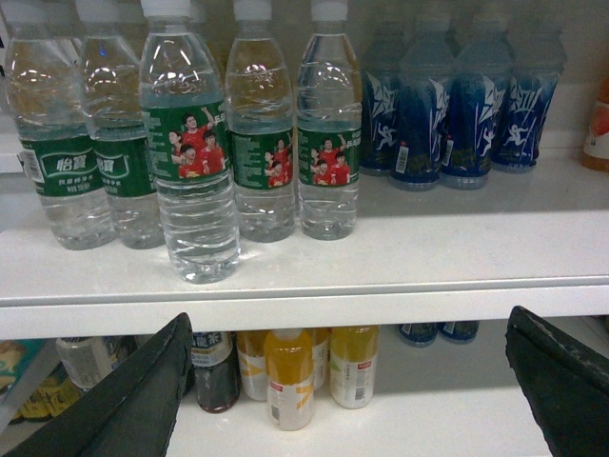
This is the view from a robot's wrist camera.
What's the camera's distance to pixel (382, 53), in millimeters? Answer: 493 millimeters
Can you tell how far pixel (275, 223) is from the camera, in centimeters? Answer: 39.7 centimeters
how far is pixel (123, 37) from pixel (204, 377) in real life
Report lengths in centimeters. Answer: 41.4 centimeters
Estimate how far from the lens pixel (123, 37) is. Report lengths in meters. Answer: 0.319 meters
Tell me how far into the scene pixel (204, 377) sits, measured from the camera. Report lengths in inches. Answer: 20.4 inches
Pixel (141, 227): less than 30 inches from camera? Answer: yes
